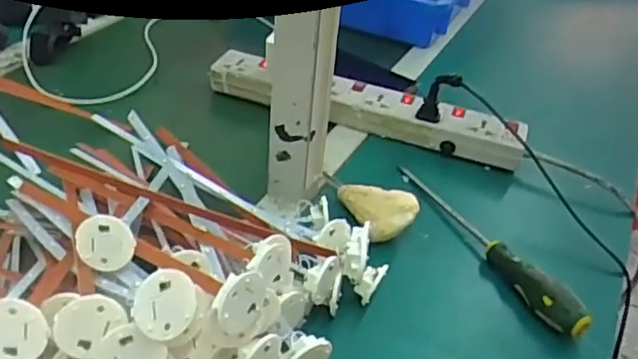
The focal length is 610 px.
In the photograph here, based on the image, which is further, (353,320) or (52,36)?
(52,36)

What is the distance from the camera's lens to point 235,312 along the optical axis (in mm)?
363

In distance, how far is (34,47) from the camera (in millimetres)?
812

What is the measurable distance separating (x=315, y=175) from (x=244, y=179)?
240mm

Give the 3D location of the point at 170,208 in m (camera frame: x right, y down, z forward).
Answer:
(-0.127, 0.025, 0.521)

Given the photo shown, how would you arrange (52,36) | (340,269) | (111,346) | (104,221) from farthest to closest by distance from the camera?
(52,36)
(340,269)
(104,221)
(111,346)

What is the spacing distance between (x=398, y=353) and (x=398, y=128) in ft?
1.000

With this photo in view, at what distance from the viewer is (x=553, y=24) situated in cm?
121.6

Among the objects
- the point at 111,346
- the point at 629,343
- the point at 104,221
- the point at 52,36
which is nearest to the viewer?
the point at 111,346

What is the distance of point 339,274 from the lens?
1.616 ft

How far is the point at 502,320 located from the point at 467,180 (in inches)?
8.46

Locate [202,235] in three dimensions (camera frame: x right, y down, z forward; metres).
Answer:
(-0.092, 0.044, 0.484)

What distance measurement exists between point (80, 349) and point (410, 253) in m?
0.321

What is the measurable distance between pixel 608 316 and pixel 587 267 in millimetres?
66

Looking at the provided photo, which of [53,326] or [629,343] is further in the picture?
[629,343]

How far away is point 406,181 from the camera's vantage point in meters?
0.673

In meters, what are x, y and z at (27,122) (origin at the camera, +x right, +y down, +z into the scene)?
(-0.347, -0.068, 0.729)

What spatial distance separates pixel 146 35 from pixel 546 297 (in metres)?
0.668

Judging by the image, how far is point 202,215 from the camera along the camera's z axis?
0.512m

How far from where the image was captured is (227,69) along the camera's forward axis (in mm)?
781

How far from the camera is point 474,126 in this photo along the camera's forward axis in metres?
0.713

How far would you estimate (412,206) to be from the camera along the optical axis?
574 mm

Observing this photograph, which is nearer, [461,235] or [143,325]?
[143,325]
